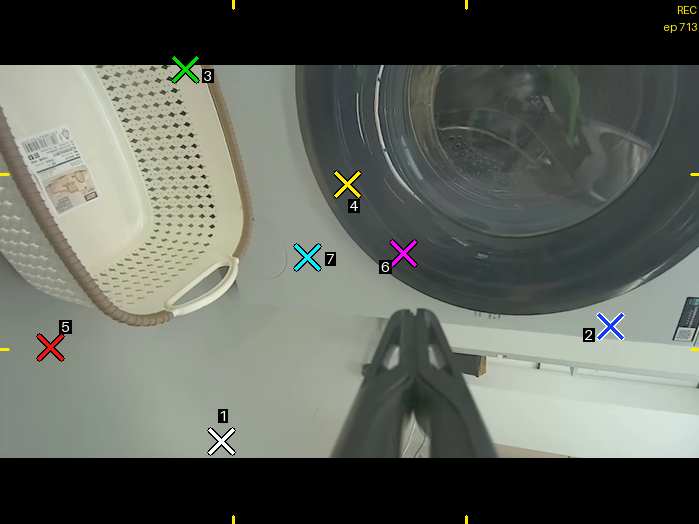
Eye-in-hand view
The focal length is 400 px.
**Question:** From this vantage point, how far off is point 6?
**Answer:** about 48.1 cm

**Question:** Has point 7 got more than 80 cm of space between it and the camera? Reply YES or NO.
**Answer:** NO

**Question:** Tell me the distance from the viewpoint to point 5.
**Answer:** about 47.7 cm

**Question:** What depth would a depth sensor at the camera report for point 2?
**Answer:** about 43.0 cm

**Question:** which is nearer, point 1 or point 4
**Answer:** point 4

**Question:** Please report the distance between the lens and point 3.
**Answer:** about 43.6 cm

